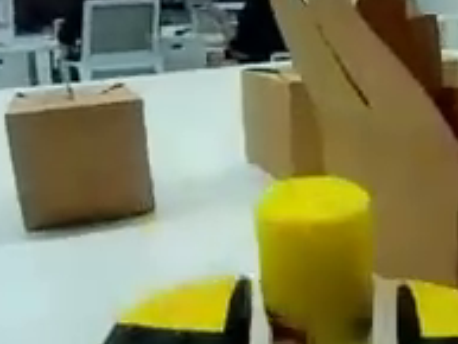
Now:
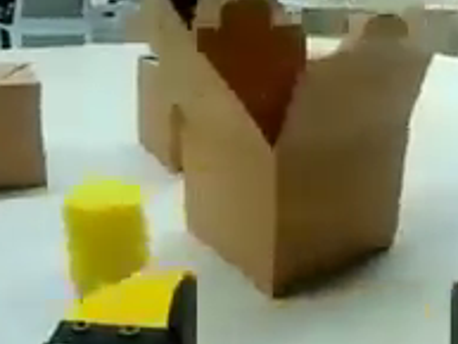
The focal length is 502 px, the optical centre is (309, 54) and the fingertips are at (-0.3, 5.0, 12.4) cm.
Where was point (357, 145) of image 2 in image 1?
out of view
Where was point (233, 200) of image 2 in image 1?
[406, 204]
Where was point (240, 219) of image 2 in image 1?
[415, 224]
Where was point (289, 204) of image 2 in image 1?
out of view
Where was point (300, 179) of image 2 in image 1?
out of view
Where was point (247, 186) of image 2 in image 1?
[425, 186]
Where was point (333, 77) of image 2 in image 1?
out of view
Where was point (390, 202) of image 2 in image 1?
out of view
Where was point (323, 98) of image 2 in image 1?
out of view
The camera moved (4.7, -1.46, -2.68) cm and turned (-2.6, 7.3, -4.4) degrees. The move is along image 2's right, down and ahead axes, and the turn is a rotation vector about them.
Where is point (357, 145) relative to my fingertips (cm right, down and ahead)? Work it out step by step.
In image 1: out of view, so can't triangulate
Depth by eye ~ 24.9 cm
Right of the camera = (x - centre x) * depth / focal length = (357 - 309) * 24.9 / 502 = 2.4 cm
Down from the camera = (y - centre y) * depth / focal length = (145 - 54) * 24.9 / 502 = 4.5 cm
Offset = (right, down, depth) - fingertips = (2.4, 4.5, 24.9) - (-0.3, 5.0, 12.4) = (2.7, -0.5, 12.5) cm
If I closed now, would that point be between the fingertips? no
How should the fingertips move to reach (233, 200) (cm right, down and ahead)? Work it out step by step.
In image 1: (406, 204)
Lens distortion: small
Corrected for the turn = (406, 204) rotated by (2.6, -7.3, 4.4) degrees = (330, 182)
Disparity in x = 330 - 233 = 97 px
Pixels from centre = 330 - 309 = 21 px
Depth = (focal length * move right - pixels from centre * move ahead) / disparity = (502 * 4.7 - 21 * (-2.68)) / 97 = (2359.4 - (-56.28)) / 97 = 2415.68 / 97 = 24.9 cm
Right of the camera ~ -3.9 cm
Down from the camera ~ 7.5 cm
Offset = (right, down, depth) - fingertips = (-3.9, 7.5, 24.9) - (-0.3, 5.0, 12.4) = (-3.6, 2.5, 12.5) cm
If I closed now, would that point be between the fingertips? no
